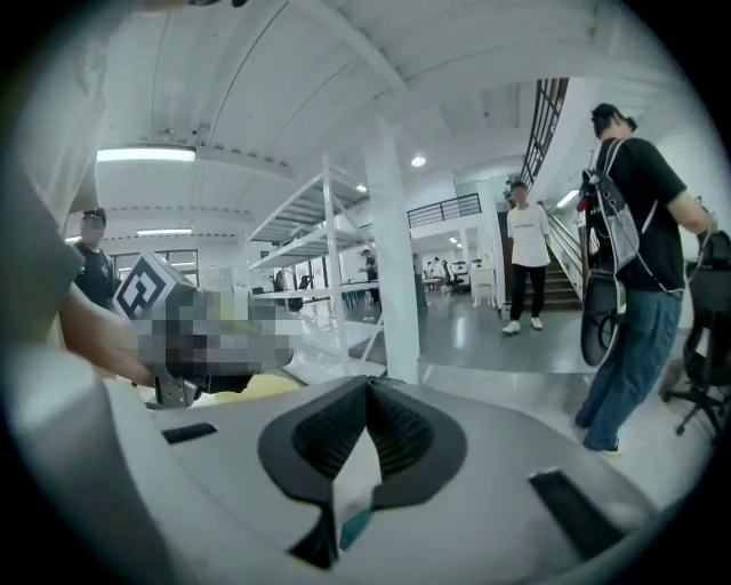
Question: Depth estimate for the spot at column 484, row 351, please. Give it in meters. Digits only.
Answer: 1.388

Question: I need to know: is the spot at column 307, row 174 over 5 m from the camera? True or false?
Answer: false

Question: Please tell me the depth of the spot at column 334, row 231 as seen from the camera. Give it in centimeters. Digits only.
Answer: 109.7

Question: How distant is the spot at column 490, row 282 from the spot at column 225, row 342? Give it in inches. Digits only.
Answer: 156.2

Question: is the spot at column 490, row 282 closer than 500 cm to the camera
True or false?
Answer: true

